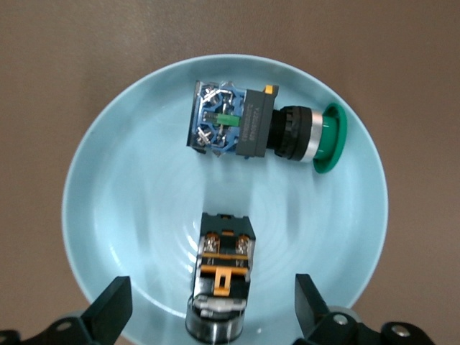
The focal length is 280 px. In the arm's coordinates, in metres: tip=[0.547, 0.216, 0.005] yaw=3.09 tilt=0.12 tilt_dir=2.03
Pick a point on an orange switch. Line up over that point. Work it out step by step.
Orange switch: pixel (223, 277)
Where the gripper would land: (214, 280)
Error right in the picture ≈ 0.005 m
Error up in the picture ≈ 0.013 m
Picture right, in the arm's axes = (cos(yaw), sin(yaw)) = (cos(3.09), sin(3.09)) = (-0.999, 0.052)
Picture up, in the arm's axes = (-sin(yaw), cos(yaw)) = (-0.052, -0.999)
Move = error right * picture right + error up * picture up = 0.005 * (-0.999, 0.052) + 0.013 * (-0.052, -0.999) = (-0.006, -0.013) m
Target = tip + move = (0.547, 0.216) + (-0.006, -0.013) = (0.541, 0.203) m
Distance to move = sqrt((-0.006)^2 + (-0.013)^2) = 0.014 m
Already lined up (within 0.02 m)? 0.014 < 0.02, so yes
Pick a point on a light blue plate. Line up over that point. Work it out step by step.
Light blue plate: pixel (107, 215)
Where the gripper would land: (214, 280)
Error right in the picture ≈ -0.064 m
Error up in the picture ≈ 0.038 m
Picture right, in the arm's axes = (cos(yaw), sin(yaw)) = (cos(3.09), sin(3.09)) = (-0.999, 0.052)
Picture up, in the arm's axes = (-sin(yaw), cos(yaw)) = (-0.052, -0.999)
Move = error right * picture right + error up * picture up = -0.064 * (-0.999, 0.052) + 0.038 * (-0.052, -0.999) = (0.062, -0.041) m
Target = tip + move = (0.547, 0.216) + (0.062, -0.041) = (0.609, 0.175) m
Distance to move = sqrt(0.062^2 + (-0.041)^2) = 0.074 m
Already lined up (within 0.02 m)? 0.074 >= 0.02, so no
